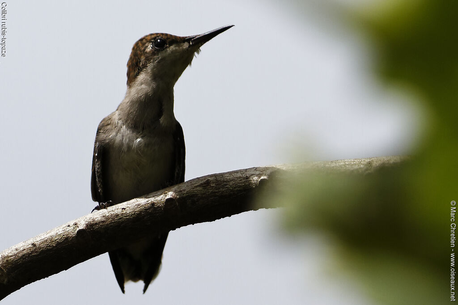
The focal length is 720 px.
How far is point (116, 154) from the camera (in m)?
0.20
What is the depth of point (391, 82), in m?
0.08
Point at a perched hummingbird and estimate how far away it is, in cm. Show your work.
Position in the image: (144, 142)
Endpoints: (122, 290), (163, 34)
Span in the image = sqrt((163 - 122)^2 + (290 - 34)^2) = 259 px
Real span: about 7.1 cm
Distance from the camera = focal length * real span / span in the image = 720 * 7.1 / 259 = 19.7 cm
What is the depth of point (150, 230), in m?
0.16
